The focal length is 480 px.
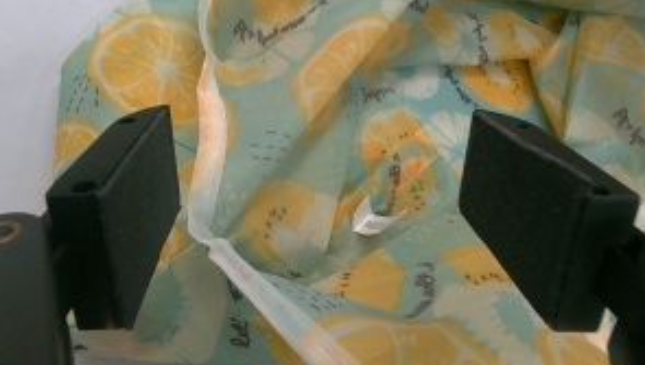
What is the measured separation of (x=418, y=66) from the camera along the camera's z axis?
0.240 meters

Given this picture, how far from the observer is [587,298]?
0.274 ft

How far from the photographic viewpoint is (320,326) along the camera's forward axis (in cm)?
10.8

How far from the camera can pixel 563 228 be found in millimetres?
82

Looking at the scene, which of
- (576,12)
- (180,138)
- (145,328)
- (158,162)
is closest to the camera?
(158,162)

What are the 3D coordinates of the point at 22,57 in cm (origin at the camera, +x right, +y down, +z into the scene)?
(-11.5, -4.8, 17.2)

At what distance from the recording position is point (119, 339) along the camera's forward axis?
124 millimetres

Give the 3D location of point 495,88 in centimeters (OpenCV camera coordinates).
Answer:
(9.2, -5.0, 25.7)

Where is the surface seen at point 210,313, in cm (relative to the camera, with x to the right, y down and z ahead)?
(-3.2, 3.7, 13.5)

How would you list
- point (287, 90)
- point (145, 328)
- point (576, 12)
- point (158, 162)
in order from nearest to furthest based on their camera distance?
1. point (158, 162)
2. point (145, 328)
3. point (287, 90)
4. point (576, 12)

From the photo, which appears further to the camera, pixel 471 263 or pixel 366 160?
pixel 366 160

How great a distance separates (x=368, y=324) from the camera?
11.2 cm

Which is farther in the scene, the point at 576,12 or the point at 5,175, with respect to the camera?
the point at 576,12

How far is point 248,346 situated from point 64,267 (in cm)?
8.3

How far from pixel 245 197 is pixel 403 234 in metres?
0.056

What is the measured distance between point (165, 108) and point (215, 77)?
0.048m

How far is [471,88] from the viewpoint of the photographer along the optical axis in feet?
0.824

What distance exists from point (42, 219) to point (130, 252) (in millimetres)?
15

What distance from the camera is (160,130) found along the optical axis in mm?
99

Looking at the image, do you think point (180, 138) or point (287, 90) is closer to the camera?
point (287, 90)

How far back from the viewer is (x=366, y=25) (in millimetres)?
156
